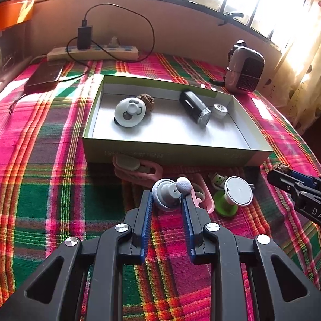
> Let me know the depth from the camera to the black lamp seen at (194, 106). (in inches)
Close to 9.7 inches.
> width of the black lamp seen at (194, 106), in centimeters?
Close to 2.7 centimeters.
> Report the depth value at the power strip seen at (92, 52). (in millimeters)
That's 346 millimeters.
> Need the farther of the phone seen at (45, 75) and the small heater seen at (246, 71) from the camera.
Probably the small heater.
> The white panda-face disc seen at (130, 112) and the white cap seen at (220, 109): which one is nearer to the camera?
That's the white panda-face disc.
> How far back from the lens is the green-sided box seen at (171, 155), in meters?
Roughly 0.175 meters from the viewpoint.
